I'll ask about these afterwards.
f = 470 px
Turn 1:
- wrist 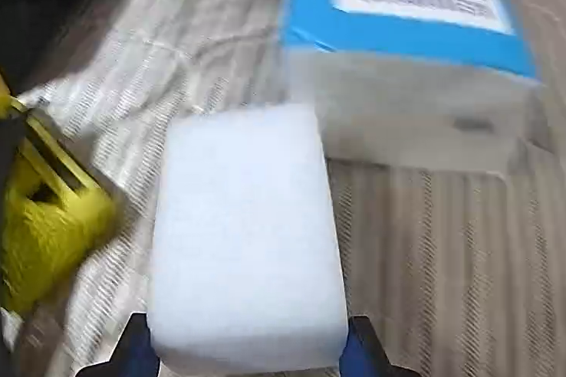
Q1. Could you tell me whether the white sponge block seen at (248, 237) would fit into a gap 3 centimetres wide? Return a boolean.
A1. False

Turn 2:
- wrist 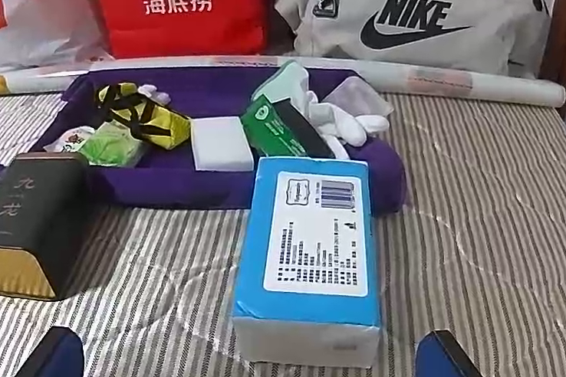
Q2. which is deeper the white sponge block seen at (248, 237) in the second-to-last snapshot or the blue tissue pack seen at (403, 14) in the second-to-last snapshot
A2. The blue tissue pack

